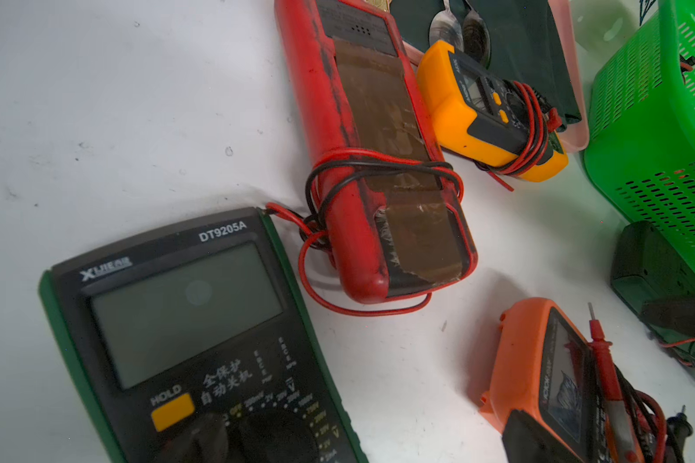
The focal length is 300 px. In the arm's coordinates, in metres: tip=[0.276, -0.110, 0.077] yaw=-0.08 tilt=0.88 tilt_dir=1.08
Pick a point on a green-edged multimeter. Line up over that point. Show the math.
Green-edged multimeter: pixel (179, 320)
Going straight down, the gripper lands at: (326, 406)
Gap right in the image ≈ -0.062 m
Gap up in the image ≈ 0.033 m
Image right, in the arm's axes = (cos(yaw), sin(yaw)) = (cos(-0.08), sin(-0.08)) = (0.997, -0.080)
Image up, in the arm's axes = (-sin(yaw), cos(yaw)) = (0.080, 0.997)
Move = gap right · image right + gap up · image up = -0.062 · (0.997, -0.080) + 0.033 · (0.080, 0.997) = (-0.059, 0.038) m
New position = tip + move = (0.276, -0.110) + (-0.059, 0.038) = (0.217, -0.072) m
Distance to move = √((-0.059)² + 0.038²) = 0.070 m
Lined up before moving (within 0.02 m)? 0.070 ≥ 0.02, so no
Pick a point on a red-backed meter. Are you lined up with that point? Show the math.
Red-backed meter: pixel (545, 380)
Going straight down, the gripper lands at: (326, 406)
Gap right in the image ≈ 0.113 m
Gap up in the image ≈ 0.008 m
Image right, in the arm's axes = (cos(yaw), sin(yaw)) = (cos(-0.08), sin(-0.08)) = (0.997, -0.080)
Image up, in the arm's axes = (-sin(yaw), cos(yaw)) = (0.080, 0.997)
Move = gap right · image right + gap up · image up = 0.113 · (0.997, -0.080) + 0.008 · (0.080, 0.997) = (0.113, -0.001) m
New position = tip + move = (0.276, -0.110) + (0.113, -0.001) = (0.389, -0.111) m
Distance to move = √(0.113² + (-0.001)²) = 0.113 m
Lined up (within 0.02 m)? 0.113 ≥ 0.02, so no
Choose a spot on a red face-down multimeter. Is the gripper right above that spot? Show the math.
Red face-down multimeter: pixel (402, 247)
Going straight down, the gripper lands at: (326, 406)
Gap right in the image ≈ 0.031 m
Gap up in the image ≈ 0.069 m
Image right, in the arm's axes = (cos(yaw), sin(yaw)) = (cos(-0.08), sin(-0.08)) = (0.997, -0.080)
Image up, in the arm's axes = (-sin(yaw), cos(yaw)) = (0.080, 0.997)
Move = gap right · image right + gap up · image up = 0.031 · (0.997, -0.080) + 0.069 · (0.080, 0.997) = (0.036, 0.066) m
New position = tip + move = (0.276, -0.110) + (0.036, 0.066) = (0.312, -0.044) m
Distance to move = √(0.036² + 0.066²) = 0.075 m
Lined up (within 0.02 m)? 0.075 ≥ 0.02, so no
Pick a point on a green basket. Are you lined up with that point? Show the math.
Green basket: pixel (688, 154)
Going straight down, the gripper lands at: (326, 406)
Gap right in the image ≈ 0.296 m
Gap up in the image ≈ 0.172 m
Image right, in the arm's axes = (cos(yaw), sin(yaw)) = (cos(-0.08), sin(-0.08)) = (0.997, -0.080)
Image up, in the arm's axes = (-sin(yaw), cos(yaw)) = (0.080, 0.997)
Move = gap right · image right + gap up · image up = 0.296 · (0.997, -0.080) + 0.172 · (0.080, 0.997) = (0.309, 0.148) m
New position = tip + move = (0.276, -0.110) + (0.309, 0.148) = (0.585, 0.038) m
Distance to move = √(0.309² + 0.148²) = 0.343 m
Lined up (within 0.02 m)? 0.343 ≥ 0.02, so no
